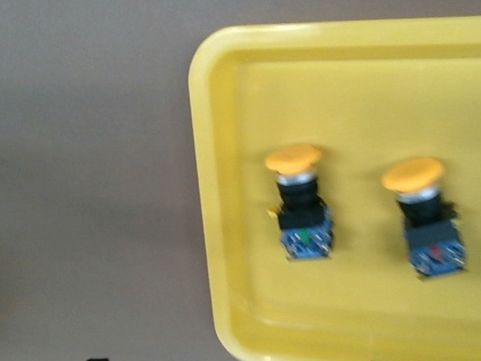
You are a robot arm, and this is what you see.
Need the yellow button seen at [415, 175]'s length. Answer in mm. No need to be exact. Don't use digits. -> thirty-nine millimetres
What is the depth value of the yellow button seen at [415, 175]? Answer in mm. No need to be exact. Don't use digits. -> two hundred eighty-one millimetres
